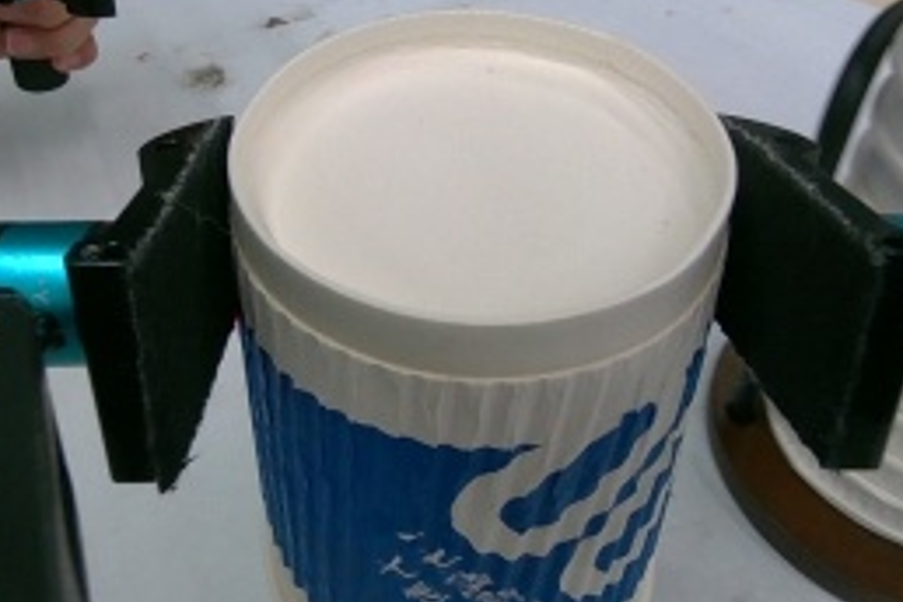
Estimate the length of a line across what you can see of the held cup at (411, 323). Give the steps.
Actual size ≈ 5.3 cm
Edges: (246, 323), (708, 323)
Apparent size = 708 − 246 = 462 px
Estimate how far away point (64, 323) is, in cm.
7.9
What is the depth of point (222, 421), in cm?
25.1
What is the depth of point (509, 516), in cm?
8.5
